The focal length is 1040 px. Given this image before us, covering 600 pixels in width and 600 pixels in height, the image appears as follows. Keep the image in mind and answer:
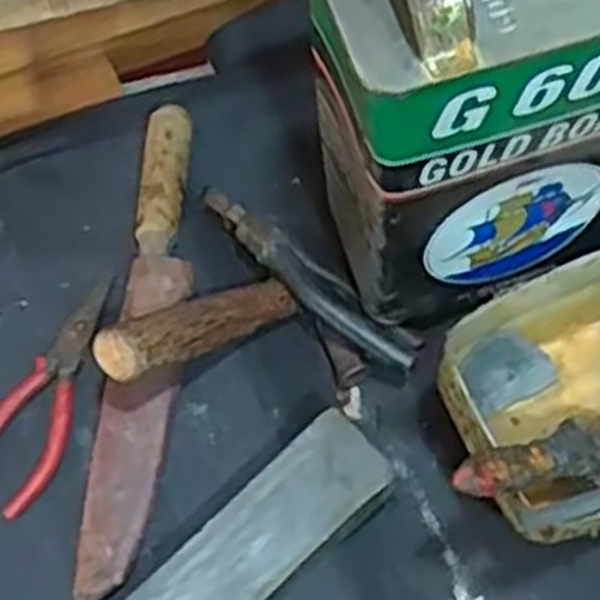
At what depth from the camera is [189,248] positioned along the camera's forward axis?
2.226ft

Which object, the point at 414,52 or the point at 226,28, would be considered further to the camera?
the point at 226,28

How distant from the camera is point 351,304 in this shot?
2.066 feet

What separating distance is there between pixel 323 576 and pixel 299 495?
56mm

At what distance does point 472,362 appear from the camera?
1.855 ft

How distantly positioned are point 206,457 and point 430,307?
154 millimetres

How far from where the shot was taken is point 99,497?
0.560 m

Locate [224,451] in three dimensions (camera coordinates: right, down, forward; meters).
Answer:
(-0.042, 0.085, 0.588)

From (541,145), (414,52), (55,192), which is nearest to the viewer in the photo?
(414,52)

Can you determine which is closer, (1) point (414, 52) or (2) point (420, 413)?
(1) point (414, 52)

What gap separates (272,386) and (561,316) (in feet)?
0.567

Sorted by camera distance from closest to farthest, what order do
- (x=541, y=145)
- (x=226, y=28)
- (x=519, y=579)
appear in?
(x=541, y=145) < (x=519, y=579) < (x=226, y=28)

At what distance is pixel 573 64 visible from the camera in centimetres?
41.6

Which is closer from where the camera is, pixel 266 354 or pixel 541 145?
pixel 541 145

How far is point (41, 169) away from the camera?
2.177ft

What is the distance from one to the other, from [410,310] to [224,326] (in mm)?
111

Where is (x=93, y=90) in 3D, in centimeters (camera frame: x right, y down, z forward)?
(-14.7, -14.9, 73.5)

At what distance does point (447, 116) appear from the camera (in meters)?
0.422

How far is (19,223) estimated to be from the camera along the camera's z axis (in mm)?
644

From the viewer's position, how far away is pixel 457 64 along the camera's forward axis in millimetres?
411

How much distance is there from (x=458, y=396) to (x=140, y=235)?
8.62 inches

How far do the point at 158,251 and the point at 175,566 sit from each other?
189 millimetres

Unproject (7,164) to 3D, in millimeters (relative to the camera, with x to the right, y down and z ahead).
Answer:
(-186, -87, 661)
